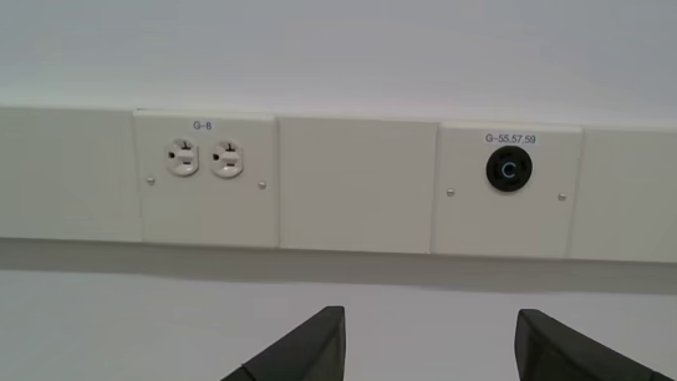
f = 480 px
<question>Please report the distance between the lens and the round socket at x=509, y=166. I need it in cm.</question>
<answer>43.8 centimetres</answer>
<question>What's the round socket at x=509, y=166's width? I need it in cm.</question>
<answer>4.1 centimetres</answer>
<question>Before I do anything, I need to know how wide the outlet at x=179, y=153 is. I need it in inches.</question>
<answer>1.2 inches</answer>
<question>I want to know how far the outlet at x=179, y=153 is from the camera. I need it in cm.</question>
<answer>43.0 centimetres</answer>
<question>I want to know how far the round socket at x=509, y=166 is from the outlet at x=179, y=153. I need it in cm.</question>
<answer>29.8 centimetres</answer>
